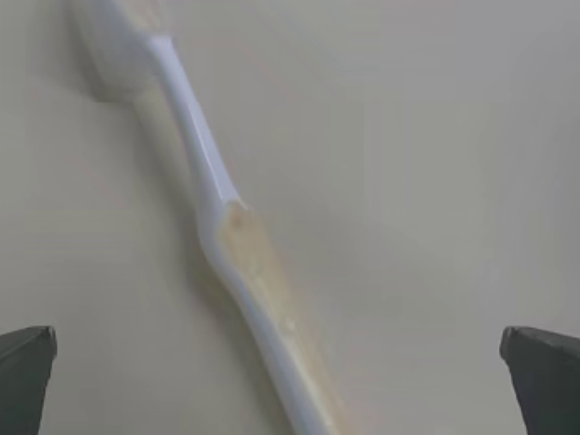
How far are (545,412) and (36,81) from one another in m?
0.126

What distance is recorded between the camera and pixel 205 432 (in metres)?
0.125

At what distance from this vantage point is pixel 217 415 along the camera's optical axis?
0.418 ft

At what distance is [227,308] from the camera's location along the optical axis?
0.451 feet

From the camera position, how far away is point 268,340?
0.129m

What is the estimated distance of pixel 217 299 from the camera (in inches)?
5.42

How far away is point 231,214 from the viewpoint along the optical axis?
0.449 feet

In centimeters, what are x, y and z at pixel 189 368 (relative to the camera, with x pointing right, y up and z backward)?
(-2.0, -3.1, -13.0)

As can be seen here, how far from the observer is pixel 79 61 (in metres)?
0.155

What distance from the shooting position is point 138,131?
0.495ft

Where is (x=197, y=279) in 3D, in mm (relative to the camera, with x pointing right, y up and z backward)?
(-20, -13, -139)

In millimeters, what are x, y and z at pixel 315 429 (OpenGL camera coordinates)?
(5, -40, -122)

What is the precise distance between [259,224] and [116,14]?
5.8 centimetres

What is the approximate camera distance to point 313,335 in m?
0.137
